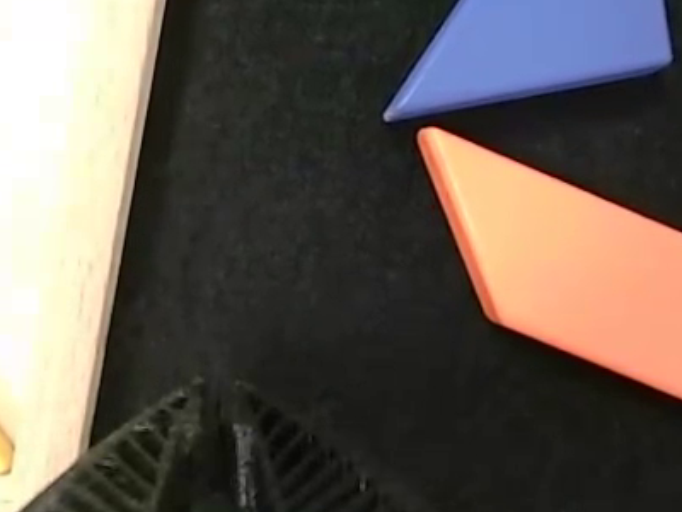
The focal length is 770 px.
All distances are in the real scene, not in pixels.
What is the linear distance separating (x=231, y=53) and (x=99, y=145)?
0.028 meters

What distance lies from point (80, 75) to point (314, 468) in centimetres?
7.8

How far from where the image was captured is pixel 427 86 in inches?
5.20

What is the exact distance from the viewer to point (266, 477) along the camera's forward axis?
0.106 m

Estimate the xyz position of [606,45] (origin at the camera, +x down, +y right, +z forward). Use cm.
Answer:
(-3.5, 4.5, 13.6)

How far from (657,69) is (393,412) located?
0.075 metres

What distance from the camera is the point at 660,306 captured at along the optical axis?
0.447 ft

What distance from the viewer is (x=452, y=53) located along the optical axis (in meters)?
0.133

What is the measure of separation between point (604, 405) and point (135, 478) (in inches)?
3.39

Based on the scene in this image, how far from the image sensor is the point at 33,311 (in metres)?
0.131

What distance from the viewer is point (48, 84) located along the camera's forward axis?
0.438 ft

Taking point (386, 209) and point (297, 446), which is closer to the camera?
point (297, 446)

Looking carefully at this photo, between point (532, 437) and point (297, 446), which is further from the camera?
point (532, 437)

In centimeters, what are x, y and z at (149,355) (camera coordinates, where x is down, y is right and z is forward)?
(1.8, -3.4, 13.5)

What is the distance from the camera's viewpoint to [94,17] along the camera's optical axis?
0.134 metres

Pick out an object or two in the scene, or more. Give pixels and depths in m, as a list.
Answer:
- orange parallelogram (587, 273): 0.135 m
- dark blue triangle (549, 16): 0.135 m

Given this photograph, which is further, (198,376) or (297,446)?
(198,376)

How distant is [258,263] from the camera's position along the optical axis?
0.137 metres
